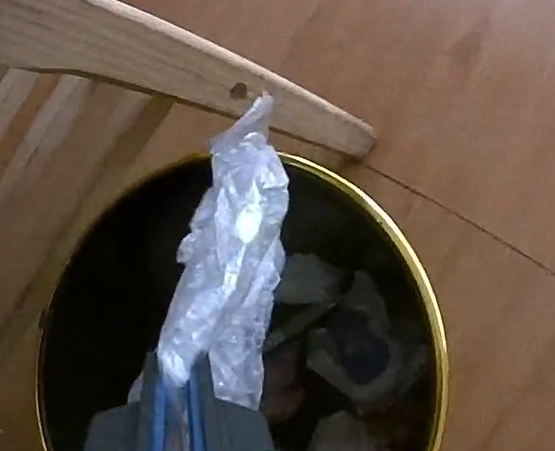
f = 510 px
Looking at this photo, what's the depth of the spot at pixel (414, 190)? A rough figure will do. 51 cm
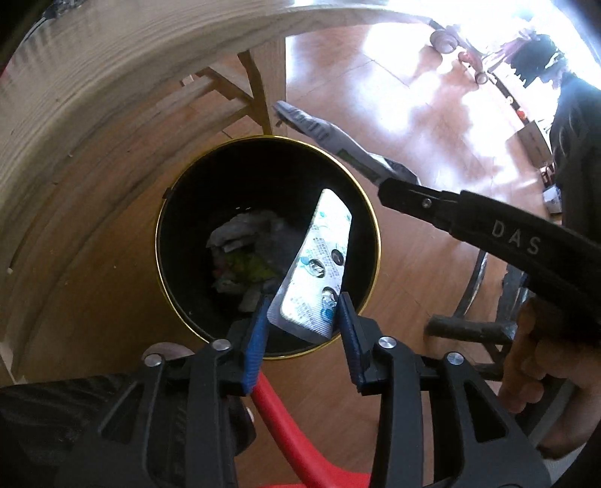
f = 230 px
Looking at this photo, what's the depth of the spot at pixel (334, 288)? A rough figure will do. 13 cm
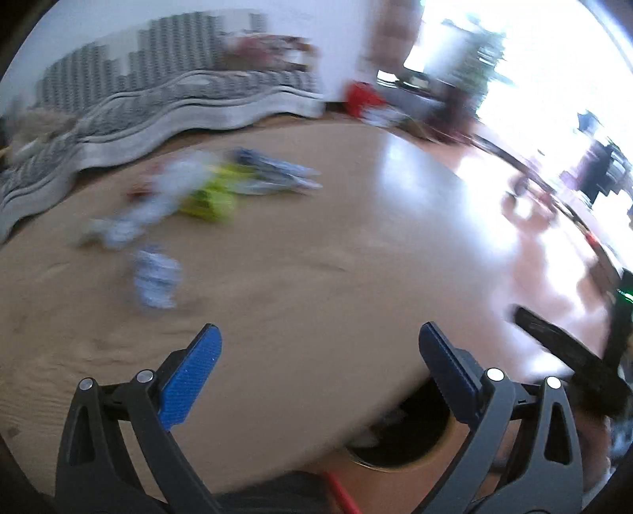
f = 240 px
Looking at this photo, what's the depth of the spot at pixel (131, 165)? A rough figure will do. 65 cm
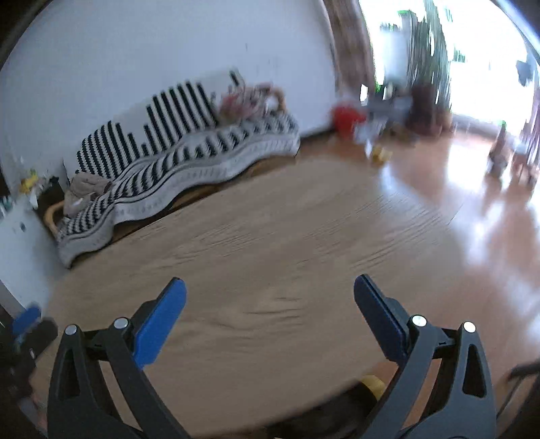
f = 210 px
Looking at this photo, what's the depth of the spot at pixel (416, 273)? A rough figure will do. 24 cm
